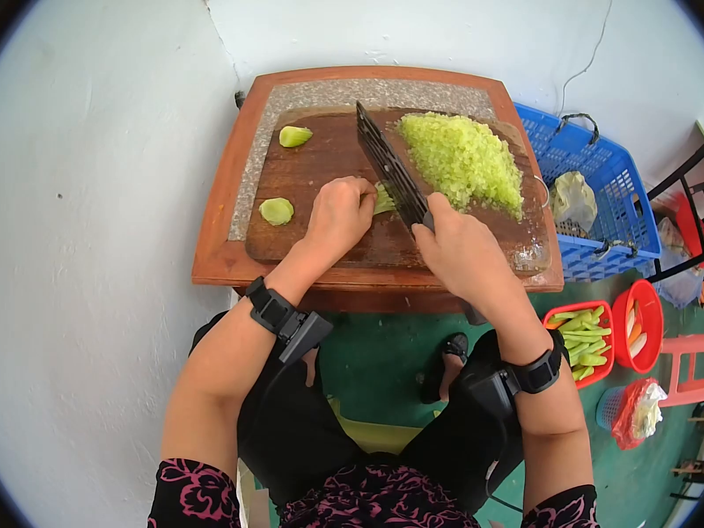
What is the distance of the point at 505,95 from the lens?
0.454m

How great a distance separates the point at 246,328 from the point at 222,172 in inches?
12.49

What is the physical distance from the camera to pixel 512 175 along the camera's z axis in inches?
13.85

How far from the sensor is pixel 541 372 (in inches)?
7.06

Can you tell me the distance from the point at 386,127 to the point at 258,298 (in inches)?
12.67

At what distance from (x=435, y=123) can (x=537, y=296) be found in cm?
69.9

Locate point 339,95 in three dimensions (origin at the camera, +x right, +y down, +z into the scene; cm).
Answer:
(-2.7, -33.7, 46.6)

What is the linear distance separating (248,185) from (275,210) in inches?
4.30

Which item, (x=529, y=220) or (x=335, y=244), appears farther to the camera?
(x=529, y=220)

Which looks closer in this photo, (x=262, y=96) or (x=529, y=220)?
(x=529, y=220)

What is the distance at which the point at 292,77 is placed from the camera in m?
0.492

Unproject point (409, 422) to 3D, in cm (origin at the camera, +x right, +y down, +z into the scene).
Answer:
(16.5, 45.6, 67.1)

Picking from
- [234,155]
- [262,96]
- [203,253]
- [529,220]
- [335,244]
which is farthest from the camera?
[262,96]

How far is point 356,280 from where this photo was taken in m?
0.362

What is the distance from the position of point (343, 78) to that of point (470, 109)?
271mm

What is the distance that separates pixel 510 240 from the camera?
334 millimetres

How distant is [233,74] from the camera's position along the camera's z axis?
52.1 cm

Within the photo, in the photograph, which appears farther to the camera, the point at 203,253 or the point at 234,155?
the point at 234,155

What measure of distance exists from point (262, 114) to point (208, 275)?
1.078ft

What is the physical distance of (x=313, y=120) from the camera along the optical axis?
0.410 meters

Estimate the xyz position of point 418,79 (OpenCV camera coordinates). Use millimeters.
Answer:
(140, -395, 468)

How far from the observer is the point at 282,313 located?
258 millimetres

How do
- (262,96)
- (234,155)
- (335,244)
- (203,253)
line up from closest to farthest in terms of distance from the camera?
(335,244)
(203,253)
(234,155)
(262,96)
